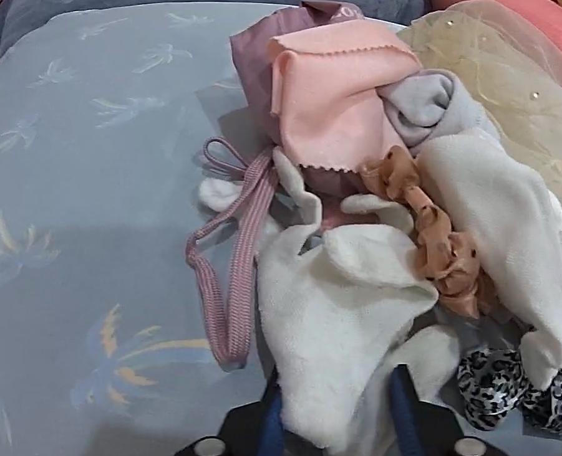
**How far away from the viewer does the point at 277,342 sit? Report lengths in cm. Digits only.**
11

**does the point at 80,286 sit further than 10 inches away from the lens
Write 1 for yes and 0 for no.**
0

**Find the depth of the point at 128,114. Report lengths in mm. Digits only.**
210

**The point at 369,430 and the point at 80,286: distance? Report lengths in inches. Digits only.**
5

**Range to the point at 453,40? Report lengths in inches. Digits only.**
8

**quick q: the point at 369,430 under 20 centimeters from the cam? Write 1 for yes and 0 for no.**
1

